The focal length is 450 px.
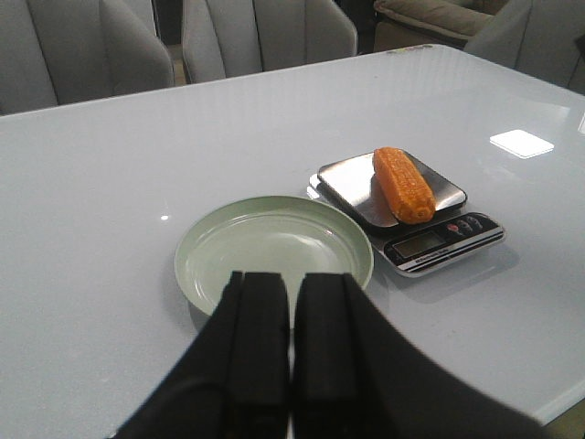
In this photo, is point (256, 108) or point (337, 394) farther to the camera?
point (256, 108)

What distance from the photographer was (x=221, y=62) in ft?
3.991

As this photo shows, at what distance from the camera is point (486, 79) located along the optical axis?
0.952m

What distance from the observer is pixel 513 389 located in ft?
1.195

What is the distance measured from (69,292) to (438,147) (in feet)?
1.782

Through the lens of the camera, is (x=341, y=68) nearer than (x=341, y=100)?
No

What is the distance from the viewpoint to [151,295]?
1.464ft

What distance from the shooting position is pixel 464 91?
0.894 m

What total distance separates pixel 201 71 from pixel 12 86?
42.4 centimetres

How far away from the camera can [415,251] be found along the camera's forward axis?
0.463 meters

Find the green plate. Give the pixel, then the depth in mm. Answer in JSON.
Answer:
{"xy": [229, 257], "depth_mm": 477}

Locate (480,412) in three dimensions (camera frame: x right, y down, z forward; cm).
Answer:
(2.6, 3.0, 6.4)

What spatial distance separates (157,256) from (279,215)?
145 mm

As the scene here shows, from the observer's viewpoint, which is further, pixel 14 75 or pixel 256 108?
pixel 14 75

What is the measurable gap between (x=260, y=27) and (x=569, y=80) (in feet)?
2.678

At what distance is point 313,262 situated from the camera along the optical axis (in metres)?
0.474

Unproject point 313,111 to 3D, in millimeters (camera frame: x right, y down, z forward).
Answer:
(38, -162, 823)

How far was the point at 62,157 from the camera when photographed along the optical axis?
685mm
